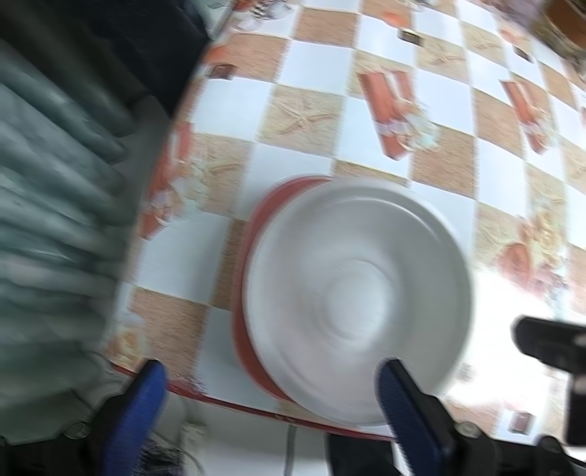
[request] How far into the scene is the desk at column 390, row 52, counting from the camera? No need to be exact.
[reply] 29cm.
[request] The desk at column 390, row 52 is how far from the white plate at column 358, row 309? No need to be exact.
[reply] 26cm.
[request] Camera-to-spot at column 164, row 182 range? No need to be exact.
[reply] 25cm.
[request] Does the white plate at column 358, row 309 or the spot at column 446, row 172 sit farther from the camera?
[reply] The spot at column 446, row 172.
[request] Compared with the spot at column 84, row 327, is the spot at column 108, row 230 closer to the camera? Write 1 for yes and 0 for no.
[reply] 0
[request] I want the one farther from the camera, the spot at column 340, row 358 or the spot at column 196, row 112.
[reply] The spot at column 196, row 112.
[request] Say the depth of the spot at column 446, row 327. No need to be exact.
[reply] 17cm.
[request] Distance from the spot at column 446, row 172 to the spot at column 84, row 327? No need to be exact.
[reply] 82cm.
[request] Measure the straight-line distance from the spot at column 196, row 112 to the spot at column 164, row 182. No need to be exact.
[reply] 7cm.
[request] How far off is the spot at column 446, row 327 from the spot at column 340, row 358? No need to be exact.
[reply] 7cm.
